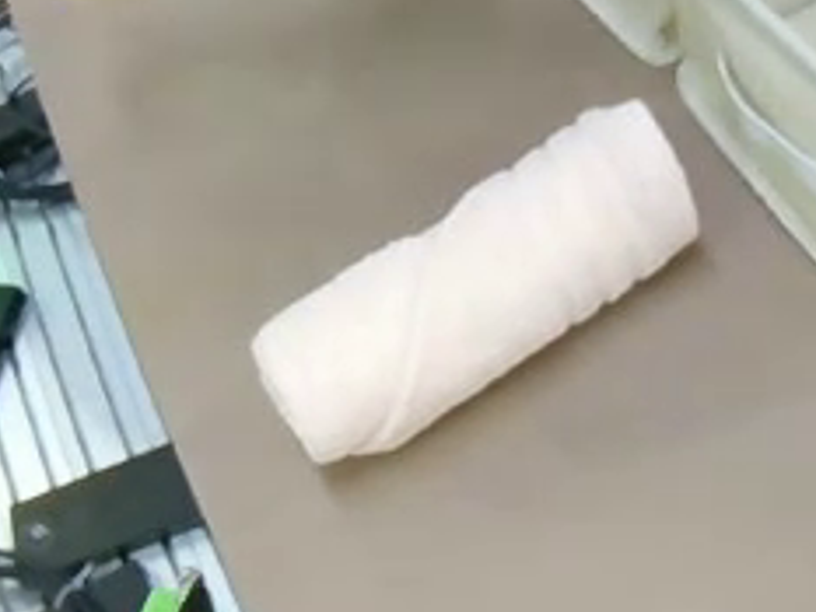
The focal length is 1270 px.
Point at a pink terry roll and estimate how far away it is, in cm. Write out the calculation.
Location: (586, 218)
Edge pixels: (286, 414), (674, 156)
Span in pixels = sqrt((674 - 286)^2 + (414 - 156)^2) = 466 px
True span: about 21.2 cm
Distance = focal length * true span / span in pixels = 1270 * 21.2 / 466 = 57.8 cm
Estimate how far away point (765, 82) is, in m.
0.558
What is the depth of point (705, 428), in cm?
58.4
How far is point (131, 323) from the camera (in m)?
0.684
